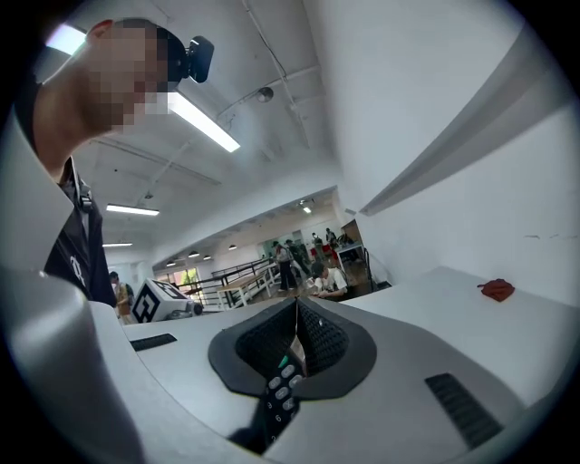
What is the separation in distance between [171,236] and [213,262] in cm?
171.8

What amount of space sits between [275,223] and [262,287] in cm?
212.3

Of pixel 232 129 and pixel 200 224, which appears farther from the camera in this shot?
pixel 200 224

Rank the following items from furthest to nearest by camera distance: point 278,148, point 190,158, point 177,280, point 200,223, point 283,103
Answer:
point 177,280
point 200,223
point 278,148
point 190,158
point 283,103

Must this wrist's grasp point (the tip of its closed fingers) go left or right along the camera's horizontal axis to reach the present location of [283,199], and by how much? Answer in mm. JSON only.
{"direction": "left", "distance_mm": 188}

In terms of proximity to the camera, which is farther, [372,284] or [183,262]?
[183,262]

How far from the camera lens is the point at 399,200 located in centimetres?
104.6

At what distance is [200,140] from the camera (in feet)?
5.483

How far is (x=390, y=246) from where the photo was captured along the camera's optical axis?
1.605 meters

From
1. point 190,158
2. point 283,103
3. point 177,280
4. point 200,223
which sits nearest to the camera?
point 283,103

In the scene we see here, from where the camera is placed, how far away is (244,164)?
2689mm

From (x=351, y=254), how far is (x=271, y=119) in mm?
4066

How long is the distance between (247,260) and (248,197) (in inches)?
97.10

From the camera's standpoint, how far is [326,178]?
2383 millimetres

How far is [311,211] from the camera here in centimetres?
438.7

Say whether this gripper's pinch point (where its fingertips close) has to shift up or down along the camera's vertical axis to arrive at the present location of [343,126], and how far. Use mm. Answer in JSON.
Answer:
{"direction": "up", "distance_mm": 1235}

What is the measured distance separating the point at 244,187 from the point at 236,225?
848 millimetres

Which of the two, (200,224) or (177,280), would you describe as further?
(177,280)

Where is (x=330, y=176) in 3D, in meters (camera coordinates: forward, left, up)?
(2.370, -0.675, 0.992)

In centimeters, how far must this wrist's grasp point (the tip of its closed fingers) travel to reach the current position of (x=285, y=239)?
427.8

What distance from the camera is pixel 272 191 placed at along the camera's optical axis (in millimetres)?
2636

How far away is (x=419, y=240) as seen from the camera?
2.989 ft

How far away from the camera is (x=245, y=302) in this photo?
2472 millimetres

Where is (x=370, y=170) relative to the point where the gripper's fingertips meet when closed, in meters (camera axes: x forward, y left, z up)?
(1.027, -0.729, 0.614)

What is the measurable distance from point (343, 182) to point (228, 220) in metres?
2.501

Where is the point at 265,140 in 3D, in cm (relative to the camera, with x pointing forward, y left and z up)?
(216.9, 50.6, 159.8)

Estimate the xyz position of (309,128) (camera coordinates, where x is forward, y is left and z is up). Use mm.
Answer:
(1936, -262, 1675)
